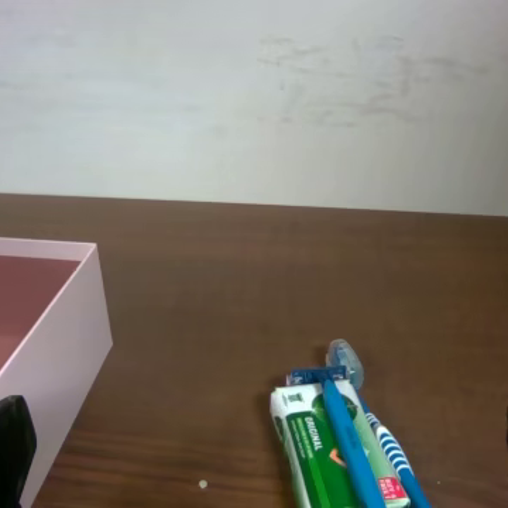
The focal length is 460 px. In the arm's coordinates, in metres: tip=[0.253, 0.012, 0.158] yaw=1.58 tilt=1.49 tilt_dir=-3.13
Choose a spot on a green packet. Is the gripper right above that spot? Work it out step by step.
Green packet: pixel (318, 473)
Where the gripper would land: below the picture
Gap right in the picture ≈ 0.039 m
Gap up in the picture ≈ 0.091 m
Picture right, in the arm's axes = (cos(yaw), sin(yaw)) = (cos(1.58), sin(1.58)) = (-0.009, 1.000)
Picture up, in the arm's axes = (-sin(yaw), cos(yaw)) = (-1.000, -0.009)
Move = gap right × picture right + gap up × picture up = 0.039 × (-0.009, 1.000) + 0.091 × (-1.000, -0.009) = (-0.091, 0.038) m
Target = tip + move = (0.253, 0.012) + (-0.091, 0.038) = (0.162, 0.050) m
Length of the move = √((-0.091)² + 0.038²) = 0.099 m
Lined up (within 0.02 m)? 0.099 ≥ 0.02, so no
